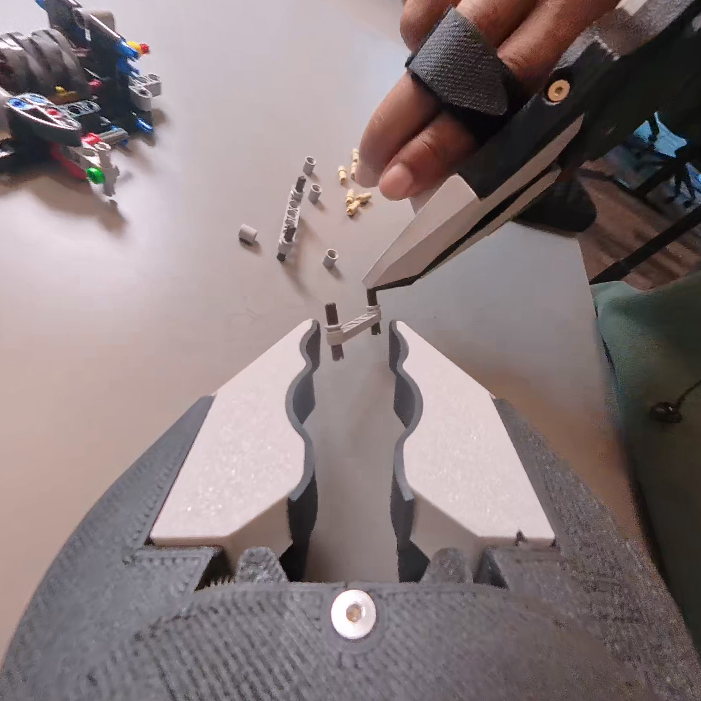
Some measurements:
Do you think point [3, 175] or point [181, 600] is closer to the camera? point [181, 600]
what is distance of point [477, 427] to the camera 3.4 inches
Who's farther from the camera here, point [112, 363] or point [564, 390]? point [564, 390]
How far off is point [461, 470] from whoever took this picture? 2.9 inches
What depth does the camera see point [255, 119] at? 10.2 inches
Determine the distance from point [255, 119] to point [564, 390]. 11.0 inches
